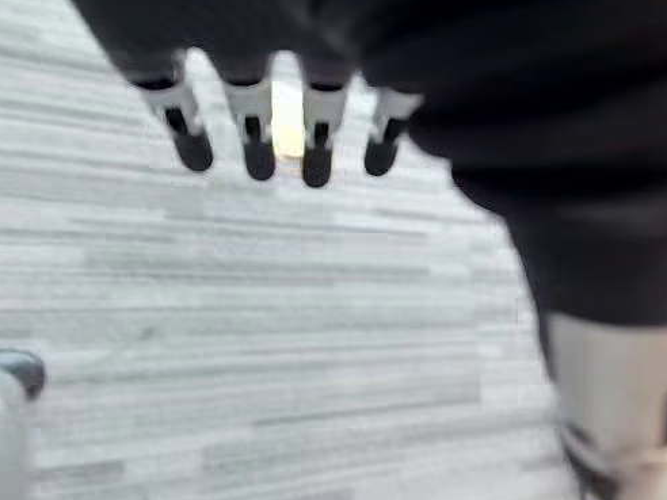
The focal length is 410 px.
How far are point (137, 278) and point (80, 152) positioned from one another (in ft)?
0.642

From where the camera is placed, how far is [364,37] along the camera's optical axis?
0.063m

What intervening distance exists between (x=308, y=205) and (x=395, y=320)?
0.829 feet

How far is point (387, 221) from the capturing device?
0.739 meters

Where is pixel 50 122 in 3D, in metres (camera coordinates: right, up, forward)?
(-0.397, 0.179, 0.555)

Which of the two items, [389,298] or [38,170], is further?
[389,298]

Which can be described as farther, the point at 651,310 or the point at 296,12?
the point at 651,310

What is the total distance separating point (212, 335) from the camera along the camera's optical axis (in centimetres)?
60.0

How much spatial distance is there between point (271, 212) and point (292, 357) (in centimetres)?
23.3

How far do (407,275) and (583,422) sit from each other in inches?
23.70

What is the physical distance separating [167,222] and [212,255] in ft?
0.263

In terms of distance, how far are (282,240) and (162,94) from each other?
21.16 inches

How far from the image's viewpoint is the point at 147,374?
0.562 meters

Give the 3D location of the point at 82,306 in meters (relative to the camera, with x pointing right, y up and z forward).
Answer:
(-0.341, -0.077, 0.539)

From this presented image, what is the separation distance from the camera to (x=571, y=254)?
0.296 ft

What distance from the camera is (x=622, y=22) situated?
0.048 m

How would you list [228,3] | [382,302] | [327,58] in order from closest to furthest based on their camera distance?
[228,3], [327,58], [382,302]

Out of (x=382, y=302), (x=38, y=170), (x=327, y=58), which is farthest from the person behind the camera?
(x=382, y=302)

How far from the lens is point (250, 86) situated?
0.128 m

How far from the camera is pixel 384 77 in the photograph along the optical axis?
0.068 metres

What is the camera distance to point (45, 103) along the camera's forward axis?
1.824 ft

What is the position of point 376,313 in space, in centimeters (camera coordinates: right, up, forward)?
(7.3, -11.0, 71.3)

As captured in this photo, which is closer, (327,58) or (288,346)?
(327,58)
